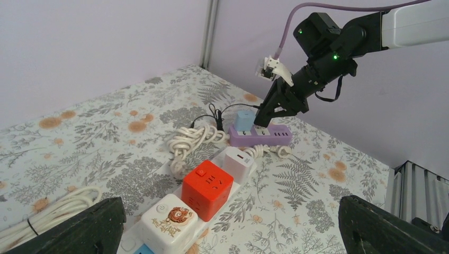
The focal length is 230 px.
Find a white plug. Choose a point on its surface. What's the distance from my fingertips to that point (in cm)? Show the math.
Where the fingertips would meet: at (229, 209), depth ≈ 9.5 cm
White plug: at (238, 163), depth ≈ 40.5 cm
Forward = object depth - fingertip depth = 40.5 - 9.5 = 31.0 cm
Right of the fingertips ≈ 2.0 cm
Down from the fingertips ≈ 3.1 cm
Total distance = √(forward² + right² + down²) = √(31.0² + 2.0² + 3.1²) = 31.2 cm
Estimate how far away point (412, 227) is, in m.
0.063
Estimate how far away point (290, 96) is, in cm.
45.4
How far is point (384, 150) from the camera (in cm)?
66.0
